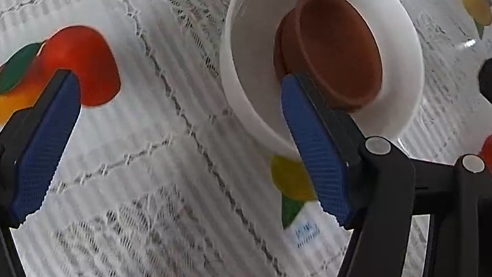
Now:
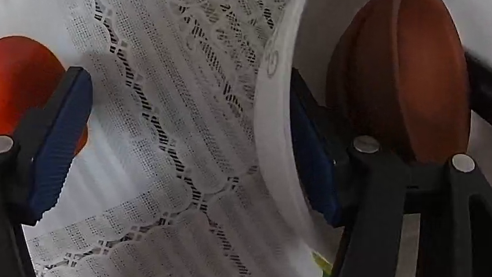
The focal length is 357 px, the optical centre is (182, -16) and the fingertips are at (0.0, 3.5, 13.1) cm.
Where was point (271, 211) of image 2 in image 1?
[239, 140]
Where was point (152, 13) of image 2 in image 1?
[161, 13]
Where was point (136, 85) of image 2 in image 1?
[152, 55]
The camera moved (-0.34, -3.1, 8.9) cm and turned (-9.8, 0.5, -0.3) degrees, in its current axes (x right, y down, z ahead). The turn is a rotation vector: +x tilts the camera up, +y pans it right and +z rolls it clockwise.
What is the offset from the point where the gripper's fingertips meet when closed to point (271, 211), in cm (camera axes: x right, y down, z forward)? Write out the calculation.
In image 1: (239, 140)
Lens distortion: too large to triangulate
Depth by eye ≈ 11.5 cm
Right of the camera ≈ 3.5 cm
Down from the camera ≈ 8.8 cm
From the fingertips = (right, down, depth) − fingertips = (3.5, 8.8, 11.5) − (0.0, 3.5, 13.1) = (3.5, 5.3, -1.6) cm
Is that point where the fingertips would close? no
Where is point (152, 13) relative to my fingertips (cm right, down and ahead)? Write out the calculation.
In image 1: (161, 13)
Lens distortion: small
With the camera's turn undone = (161, 13) rotated by (9.8, -0.5, 0.3) degrees = (158, -48)
Disparity in y = -48 − 13 = -61 px
Pixels from centre = -48 − (-16) = -32 px
Depth = (focal length × move down − pixels from centre × move ahead) ÷ disparity = (357 × (-3.1) − (-32) × 8.9) ÷ (-61) = (-1106.7 − (-284.8)) ÷ (-61) = -821.9 ÷ (-61) = 13.5 cm
Right of the camera = (x − centre x) × depth ÷ focal length = (152 − 182) × 13.5 ÷ 357 = -1.1 cm
Down from the camera = (y − centre y) × depth ÷ focal length = (13 − (-16)) × 13.5 ÷ 357 = 1.1 cm
From the fingertips = (right, down, depth) − fingertips = (-1.1, 1.1, 13.5) − (0.0, 3.5, 13.1) = (-1.1, -2.4, 0.4) cm
Is that point where the fingertips would close? no
